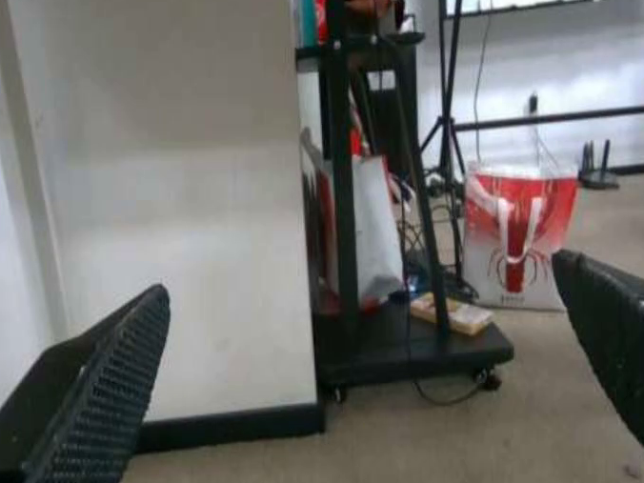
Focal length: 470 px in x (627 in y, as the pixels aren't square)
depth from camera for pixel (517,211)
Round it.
Around 126 centimetres
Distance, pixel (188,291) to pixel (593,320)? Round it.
Around 80 centimetres
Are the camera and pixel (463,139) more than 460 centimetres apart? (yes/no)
No
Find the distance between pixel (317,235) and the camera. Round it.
Around 114 centimetres
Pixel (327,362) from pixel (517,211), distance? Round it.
Around 65 centimetres
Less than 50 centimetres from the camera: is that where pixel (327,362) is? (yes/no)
No
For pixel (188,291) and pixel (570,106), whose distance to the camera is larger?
Pixel (570,106)
